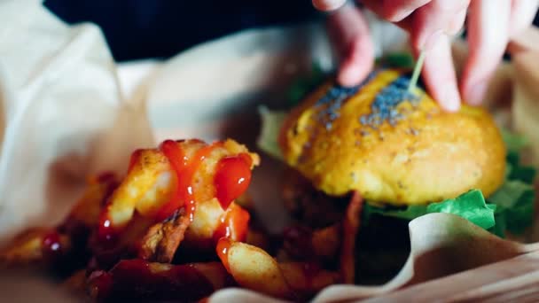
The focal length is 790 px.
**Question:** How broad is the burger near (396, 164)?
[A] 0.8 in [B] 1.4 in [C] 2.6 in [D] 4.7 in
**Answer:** [D] 4.7 in

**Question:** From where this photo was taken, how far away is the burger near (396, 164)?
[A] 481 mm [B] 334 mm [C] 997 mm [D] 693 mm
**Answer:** [B] 334 mm

